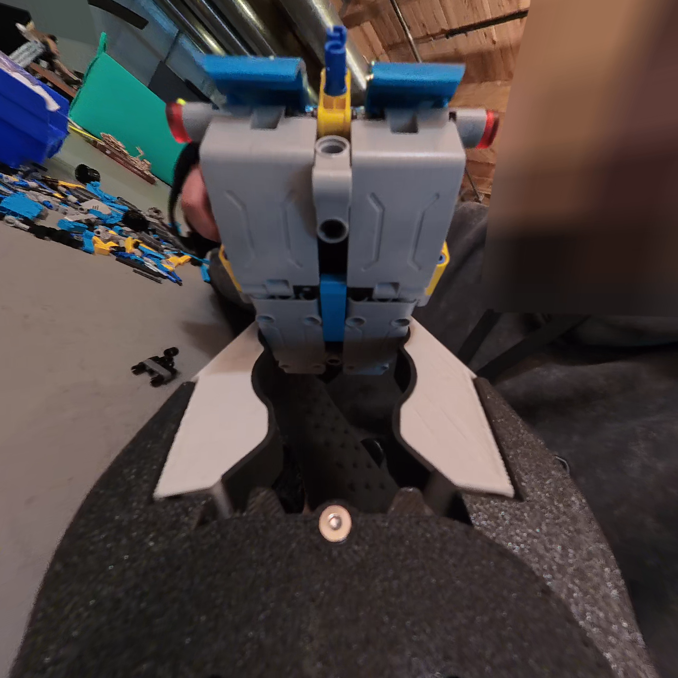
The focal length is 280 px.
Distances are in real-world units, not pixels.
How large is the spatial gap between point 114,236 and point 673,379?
61.0 cm

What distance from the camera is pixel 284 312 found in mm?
98

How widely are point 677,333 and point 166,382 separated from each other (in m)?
0.405

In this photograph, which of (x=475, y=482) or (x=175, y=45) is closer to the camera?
(x=475, y=482)

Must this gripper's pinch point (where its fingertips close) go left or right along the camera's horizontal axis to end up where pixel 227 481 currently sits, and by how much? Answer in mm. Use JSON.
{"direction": "left", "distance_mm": 24}

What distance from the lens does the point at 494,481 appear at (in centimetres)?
6.2

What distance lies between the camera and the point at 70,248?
1.000 feet

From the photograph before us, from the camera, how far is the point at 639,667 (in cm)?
4.0

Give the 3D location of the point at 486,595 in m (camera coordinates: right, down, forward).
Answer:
(0.022, 0.039, 0.043)

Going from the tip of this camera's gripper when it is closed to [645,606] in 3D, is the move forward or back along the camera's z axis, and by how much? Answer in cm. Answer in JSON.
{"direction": "forward", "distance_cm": 3.0}

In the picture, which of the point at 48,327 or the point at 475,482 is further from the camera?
the point at 48,327

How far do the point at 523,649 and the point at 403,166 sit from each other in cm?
8.3

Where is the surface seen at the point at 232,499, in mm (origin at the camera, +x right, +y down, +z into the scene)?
(-24, 36, 65)

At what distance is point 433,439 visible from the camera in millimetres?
72

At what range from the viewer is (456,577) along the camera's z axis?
0.045 metres

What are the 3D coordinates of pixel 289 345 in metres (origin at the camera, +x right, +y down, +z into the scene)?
(-0.020, 0.003, 0.117)

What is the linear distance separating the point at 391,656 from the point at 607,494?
26.7 centimetres

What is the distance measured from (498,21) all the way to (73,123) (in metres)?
3.368

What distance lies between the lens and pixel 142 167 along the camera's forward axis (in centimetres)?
107.8

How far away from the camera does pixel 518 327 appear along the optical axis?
0.978ft

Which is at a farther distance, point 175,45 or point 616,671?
point 175,45

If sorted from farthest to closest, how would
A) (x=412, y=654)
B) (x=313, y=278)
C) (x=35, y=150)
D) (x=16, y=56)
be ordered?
(x=16, y=56), (x=35, y=150), (x=313, y=278), (x=412, y=654)

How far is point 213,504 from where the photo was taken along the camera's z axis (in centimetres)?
6.0

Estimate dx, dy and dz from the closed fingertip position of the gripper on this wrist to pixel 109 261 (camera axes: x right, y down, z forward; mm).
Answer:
(-269, -77, 181)

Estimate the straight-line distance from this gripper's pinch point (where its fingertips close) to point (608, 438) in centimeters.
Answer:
24.7

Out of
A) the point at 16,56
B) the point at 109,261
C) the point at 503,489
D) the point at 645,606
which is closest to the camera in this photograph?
the point at 503,489
